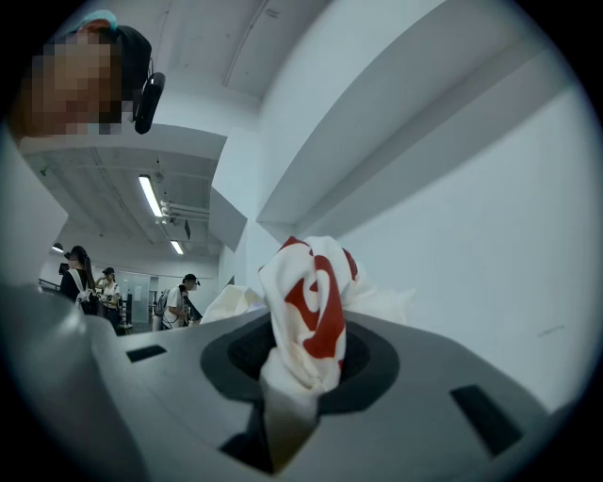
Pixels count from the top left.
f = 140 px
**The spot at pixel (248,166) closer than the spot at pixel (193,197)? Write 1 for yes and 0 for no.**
1

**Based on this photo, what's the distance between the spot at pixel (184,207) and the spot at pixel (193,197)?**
Approximately 16.4in

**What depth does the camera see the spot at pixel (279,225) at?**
Approximately 21.7in

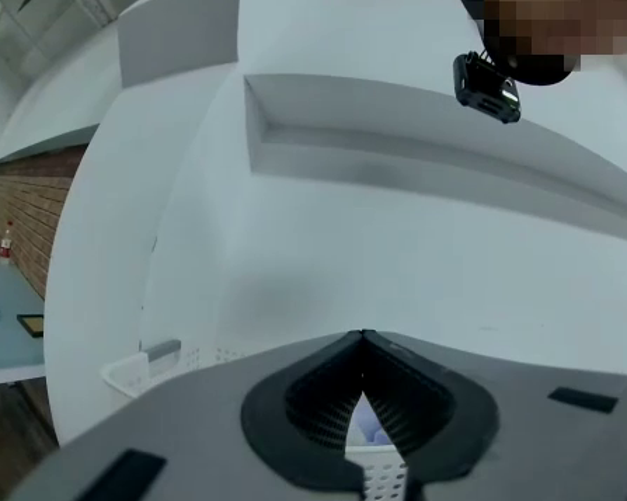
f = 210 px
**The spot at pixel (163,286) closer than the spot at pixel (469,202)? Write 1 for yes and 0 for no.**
1

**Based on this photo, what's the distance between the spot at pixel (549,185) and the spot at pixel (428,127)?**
Approximately 16.7in

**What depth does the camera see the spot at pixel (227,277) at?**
Approximately 17.8in

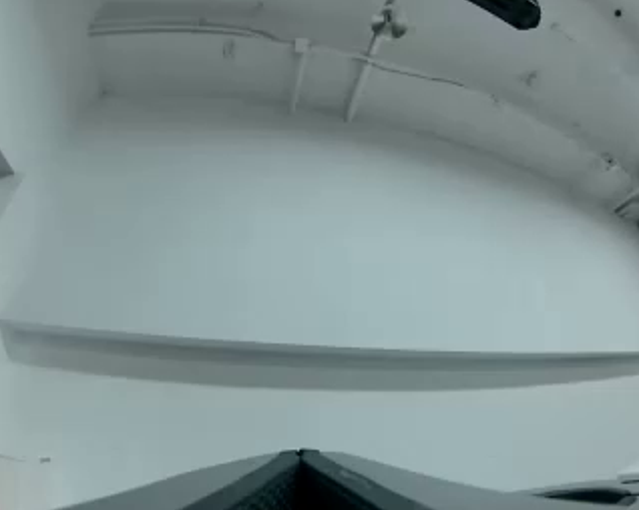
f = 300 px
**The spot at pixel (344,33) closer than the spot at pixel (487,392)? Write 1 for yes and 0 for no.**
0

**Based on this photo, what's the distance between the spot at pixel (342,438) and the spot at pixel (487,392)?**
Approximately 31.1in

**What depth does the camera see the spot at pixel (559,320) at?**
Approximately 60.4in

